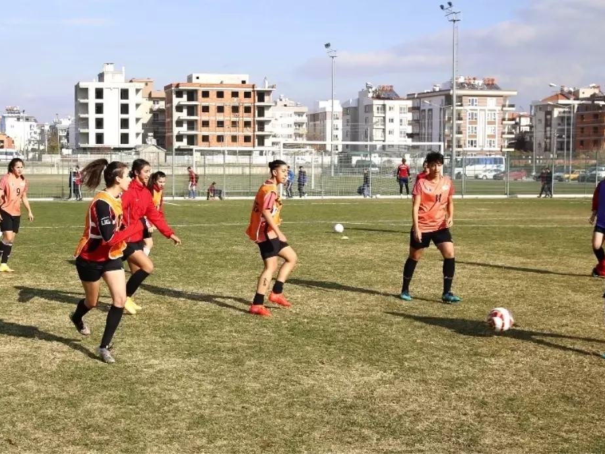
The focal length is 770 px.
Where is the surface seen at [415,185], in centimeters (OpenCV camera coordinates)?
(158, -59, 1096)

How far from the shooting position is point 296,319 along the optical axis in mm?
9491

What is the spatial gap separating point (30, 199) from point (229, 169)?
1202 cm

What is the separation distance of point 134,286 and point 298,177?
1246 inches

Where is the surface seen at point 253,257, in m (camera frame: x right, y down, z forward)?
(-0.97, 0.60, 15.39)

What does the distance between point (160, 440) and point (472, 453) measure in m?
2.11

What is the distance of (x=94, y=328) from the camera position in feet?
28.9

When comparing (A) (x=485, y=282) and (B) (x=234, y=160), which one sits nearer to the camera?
(A) (x=485, y=282)

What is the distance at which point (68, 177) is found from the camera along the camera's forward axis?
46.1 meters

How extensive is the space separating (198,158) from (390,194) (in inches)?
521

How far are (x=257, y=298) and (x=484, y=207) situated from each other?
79.3ft

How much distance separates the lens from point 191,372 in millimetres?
7063

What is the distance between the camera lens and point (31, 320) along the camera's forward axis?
30.3 feet

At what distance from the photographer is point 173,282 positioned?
1218 cm

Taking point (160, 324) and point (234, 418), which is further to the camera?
point (160, 324)

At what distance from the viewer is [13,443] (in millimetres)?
5221

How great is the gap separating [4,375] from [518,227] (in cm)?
1789

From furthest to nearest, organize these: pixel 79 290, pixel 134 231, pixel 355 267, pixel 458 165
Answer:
pixel 458 165
pixel 355 267
pixel 79 290
pixel 134 231

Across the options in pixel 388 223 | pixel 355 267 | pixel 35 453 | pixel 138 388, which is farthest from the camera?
pixel 388 223

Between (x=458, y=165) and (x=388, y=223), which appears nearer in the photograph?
(x=388, y=223)

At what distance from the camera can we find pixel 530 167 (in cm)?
5388

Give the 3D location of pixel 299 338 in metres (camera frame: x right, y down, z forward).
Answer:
(-0.04, 1.22, 8.50)

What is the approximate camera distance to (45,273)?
12.9 metres
